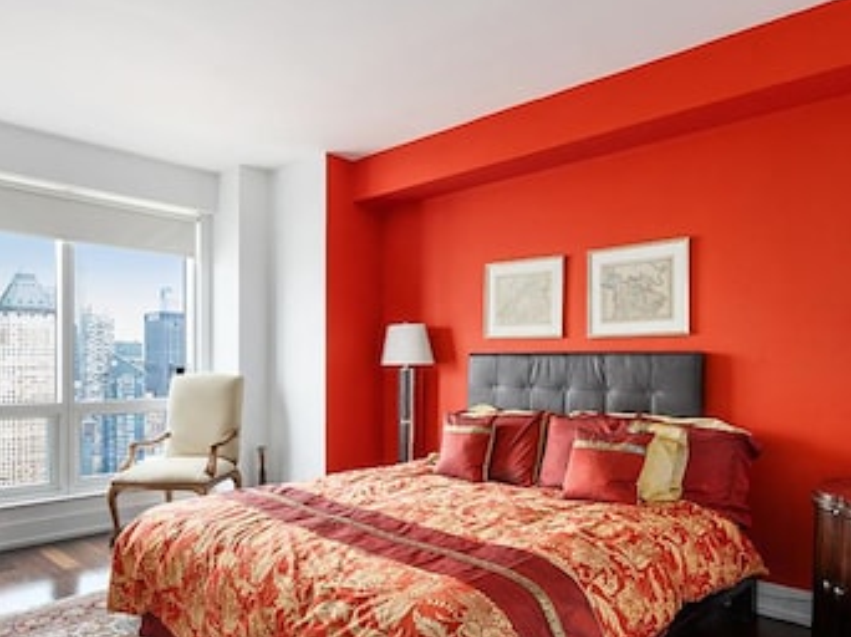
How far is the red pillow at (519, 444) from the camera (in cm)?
360.0
